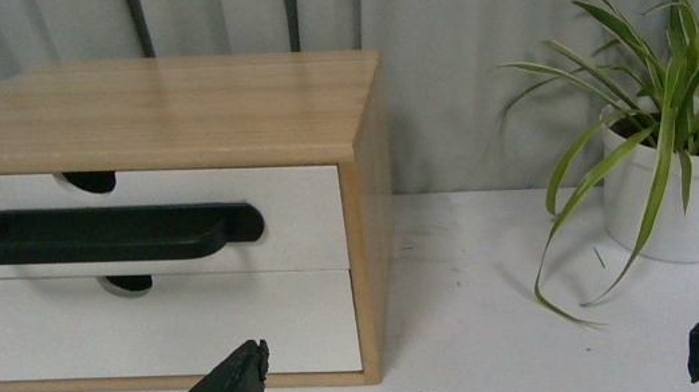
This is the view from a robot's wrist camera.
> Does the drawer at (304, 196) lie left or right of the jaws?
left
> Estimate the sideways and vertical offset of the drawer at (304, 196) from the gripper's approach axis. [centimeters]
left: 8.0 cm, down: 8.6 cm
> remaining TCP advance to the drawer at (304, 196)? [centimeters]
22.7 cm
